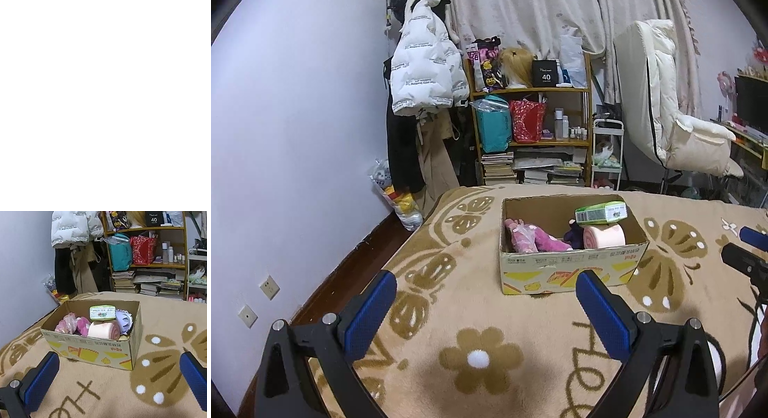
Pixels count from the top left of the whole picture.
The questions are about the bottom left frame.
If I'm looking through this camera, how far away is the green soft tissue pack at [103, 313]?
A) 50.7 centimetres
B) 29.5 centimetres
B)
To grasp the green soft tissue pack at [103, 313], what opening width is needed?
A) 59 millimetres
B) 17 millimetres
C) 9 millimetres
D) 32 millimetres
D)
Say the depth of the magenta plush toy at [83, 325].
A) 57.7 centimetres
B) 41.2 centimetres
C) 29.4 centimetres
B)
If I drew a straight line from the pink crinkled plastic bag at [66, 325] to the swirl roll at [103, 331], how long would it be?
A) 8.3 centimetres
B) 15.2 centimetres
B)
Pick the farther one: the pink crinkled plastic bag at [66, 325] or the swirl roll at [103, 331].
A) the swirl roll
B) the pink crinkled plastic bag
B)
